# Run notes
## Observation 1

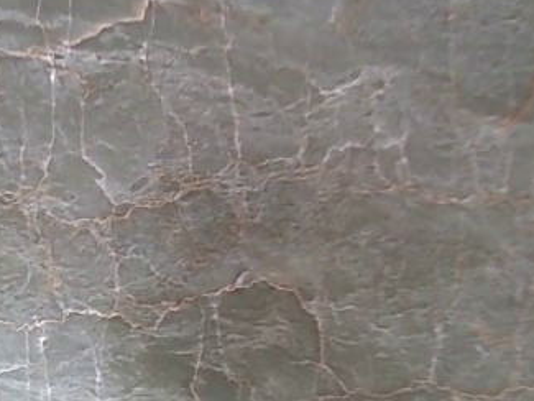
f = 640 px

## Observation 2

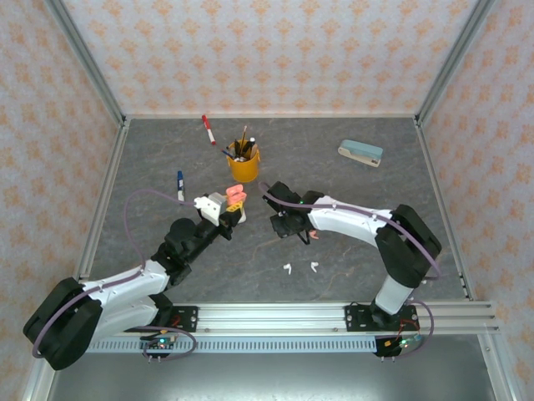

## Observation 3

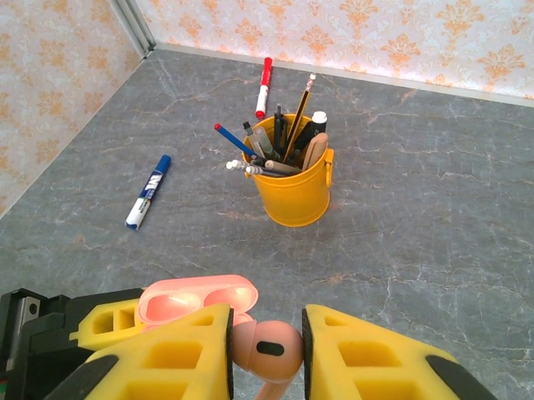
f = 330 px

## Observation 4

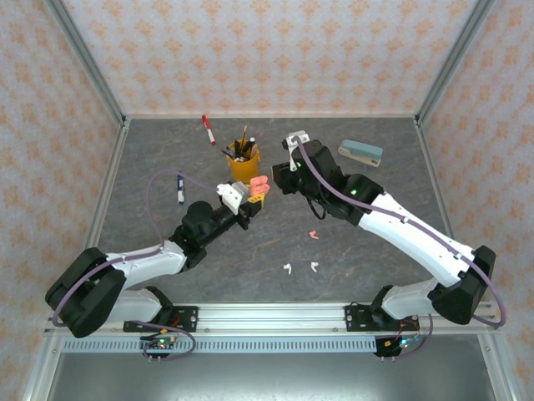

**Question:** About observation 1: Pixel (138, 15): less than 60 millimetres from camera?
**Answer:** No

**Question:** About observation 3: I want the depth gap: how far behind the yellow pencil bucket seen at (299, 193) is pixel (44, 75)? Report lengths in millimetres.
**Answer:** Seen from the camera, pixel (44, 75) lies further off than the yellow pencil bucket seen at (299, 193) by about 240 millimetres.

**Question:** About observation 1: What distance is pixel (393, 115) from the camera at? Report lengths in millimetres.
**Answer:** The z-distance from the camera to pixel (393, 115) is 134 millimetres.

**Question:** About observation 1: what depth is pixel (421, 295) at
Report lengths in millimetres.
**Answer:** Pixel (421, 295) appears at a camera distance of 135 millimetres.

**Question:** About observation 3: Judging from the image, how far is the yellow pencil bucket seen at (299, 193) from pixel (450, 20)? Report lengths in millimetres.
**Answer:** Going straight from the yellow pencil bucket seen at (299, 193) to pixel (450, 20) covers 344 millimetres.

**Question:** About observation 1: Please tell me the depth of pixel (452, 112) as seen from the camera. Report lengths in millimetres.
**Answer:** Measured from the camera, pixel (452, 112) is 135 millimetres away.

